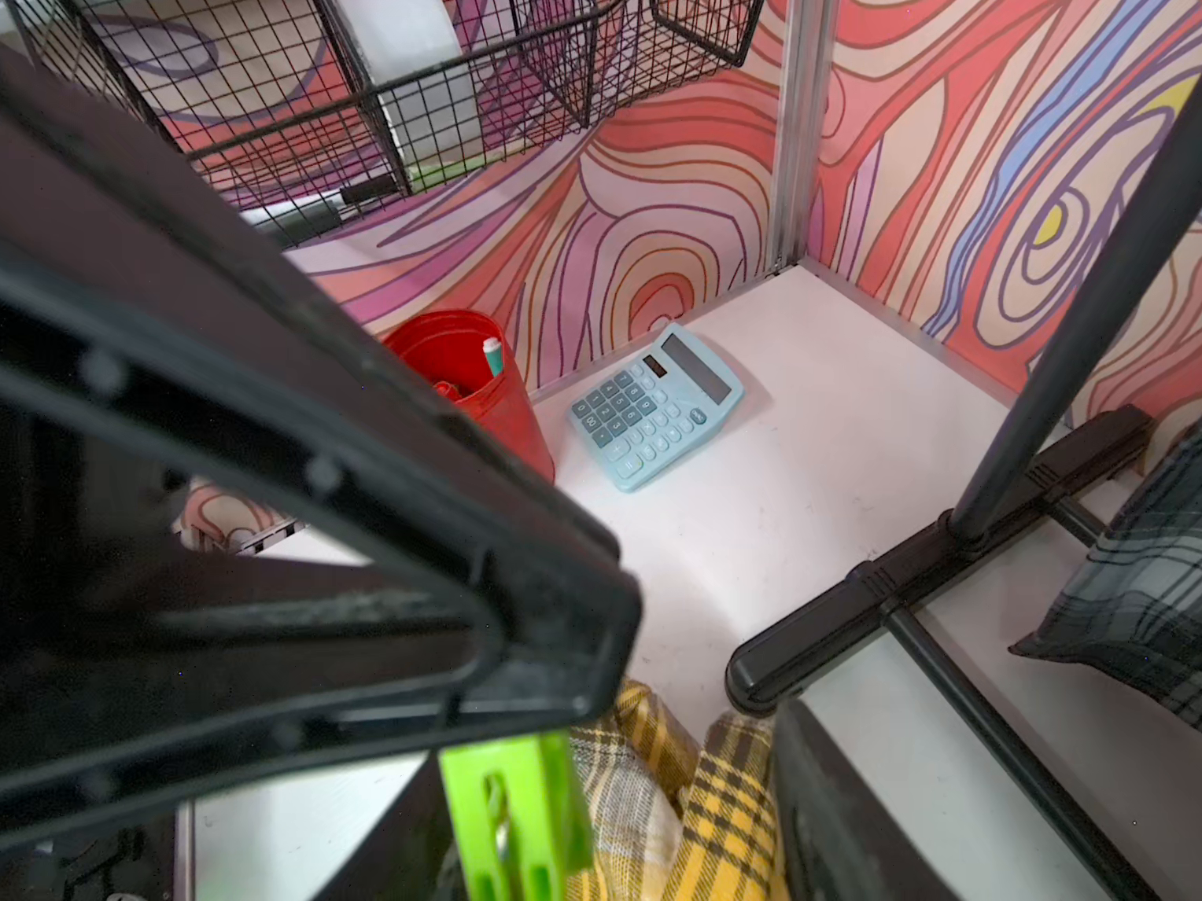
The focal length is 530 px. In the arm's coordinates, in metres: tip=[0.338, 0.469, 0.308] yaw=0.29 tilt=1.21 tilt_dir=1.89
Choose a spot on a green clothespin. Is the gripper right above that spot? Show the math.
Green clothespin: at (516, 815)
Where the gripper would land: (666, 734)
Offset right in the image ≈ -0.015 m
Offset up in the image ≈ -0.016 m
Image right, in the arm's axes = (cos(yaw), sin(yaw)) = (cos(0.29), sin(0.29)) = (0.958, 0.286)
Image up, in the arm's axes = (-sin(yaw), cos(yaw)) = (-0.286, 0.958)
Move = offset right · image right + offset up · image up = -0.015 · (0.958, 0.286) + (-0.016) · (-0.286, 0.958) = (-0.010, -0.020) m
Target = tip + move = (0.338, 0.469) + (-0.010, -0.020) = (0.328, 0.449) m
Distance to move = √((-0.010)² + (-0.020)²) = 0.022 m
Lined up (within 0.02 m)? 0.022 ≥ 0.02, so no
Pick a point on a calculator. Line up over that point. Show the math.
Calculator: at (656, 406)
Where the gripper would land: (666, 734)
Offset right in the image ≈ -0.010 m
Offset up in the image ≈ 0.336 m
Image right, in the arm's axes = (cos(yaw), sin(yaw)) = (cos(0.29), sin(0.29)) = (0.958, 0.286)
Image up, in the arm's axes = (-sin(yaw), cos(yaw)) = (-0.286, 0.958)
Move = offset right · image right + offset up · image up = -0.010 · (0.958, 0.286) + 0.336 · (-0.286, 0.958) = (-0.106, 0.319) m
Target = tip + move = (0.338, 0.469) + (-0.106, 0.319) = (0.232, 0.788) m
Distance to move = √((-0.106)² + 0.319²) = 0.336 m
Lined up already (within 0.02 m)? 0.336 ≥ 0.02, so no
